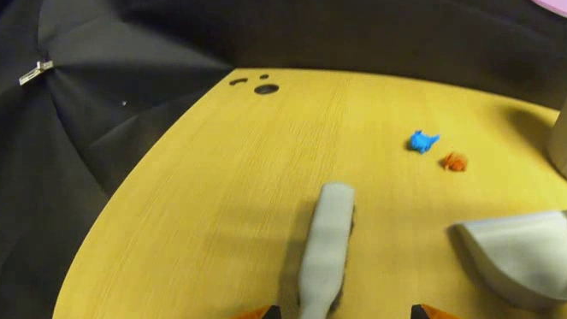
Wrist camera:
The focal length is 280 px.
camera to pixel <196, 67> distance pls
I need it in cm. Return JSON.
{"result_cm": 68.3}
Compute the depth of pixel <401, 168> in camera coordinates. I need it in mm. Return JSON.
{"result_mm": 357}
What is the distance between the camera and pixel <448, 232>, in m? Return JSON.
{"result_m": 0.262}
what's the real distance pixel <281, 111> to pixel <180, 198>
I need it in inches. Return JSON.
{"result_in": 10.3}
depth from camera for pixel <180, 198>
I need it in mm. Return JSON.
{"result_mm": 353}
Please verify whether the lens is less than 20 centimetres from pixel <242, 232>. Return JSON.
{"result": false}
